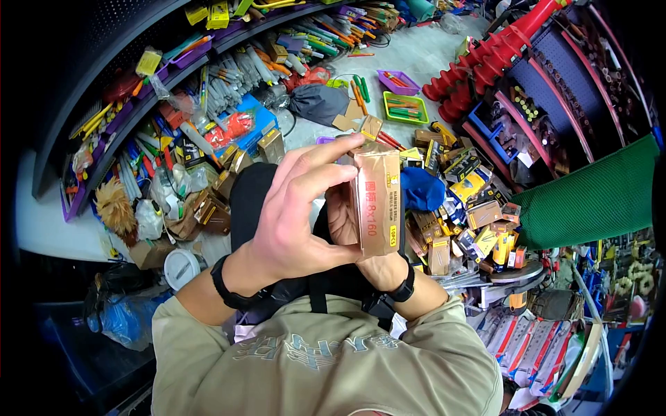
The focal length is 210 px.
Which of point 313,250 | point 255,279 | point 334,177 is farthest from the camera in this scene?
point 255,279

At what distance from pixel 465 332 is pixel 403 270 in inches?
6.37

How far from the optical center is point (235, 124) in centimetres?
80.0

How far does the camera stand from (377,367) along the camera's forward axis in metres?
0.21

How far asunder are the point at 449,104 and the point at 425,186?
2.329 ft

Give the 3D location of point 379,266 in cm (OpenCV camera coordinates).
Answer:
(5.2, 9.1, 30.6)

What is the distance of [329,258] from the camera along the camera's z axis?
0.19 m

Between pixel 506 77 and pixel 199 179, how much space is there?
1.79 m

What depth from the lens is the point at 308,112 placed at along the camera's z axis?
39.84 inches

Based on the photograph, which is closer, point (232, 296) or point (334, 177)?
point (334, 177)

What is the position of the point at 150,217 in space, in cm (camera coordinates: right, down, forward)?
(-74.3, 4.8, 56.1)

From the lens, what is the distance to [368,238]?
17.4 cm

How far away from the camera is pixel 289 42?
83.6 cm

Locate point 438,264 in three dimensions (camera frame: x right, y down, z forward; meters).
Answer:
(0.439, 0.277, 0.907)

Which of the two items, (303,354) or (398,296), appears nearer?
(303,354)

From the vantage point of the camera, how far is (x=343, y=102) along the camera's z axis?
43.11 inches

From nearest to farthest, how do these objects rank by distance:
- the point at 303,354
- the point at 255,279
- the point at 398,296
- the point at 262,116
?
the point at 255,279 → the point at 303,354 → the point at 398,296 → the point at 262,116

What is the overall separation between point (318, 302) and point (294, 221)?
1.067 ft

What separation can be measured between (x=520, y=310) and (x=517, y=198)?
2.212 feet

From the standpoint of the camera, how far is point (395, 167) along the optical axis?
15.5 centimetres

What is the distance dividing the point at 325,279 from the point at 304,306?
79 mm

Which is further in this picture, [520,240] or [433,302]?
[520,240]

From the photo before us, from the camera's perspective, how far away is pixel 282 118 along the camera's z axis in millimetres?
1051
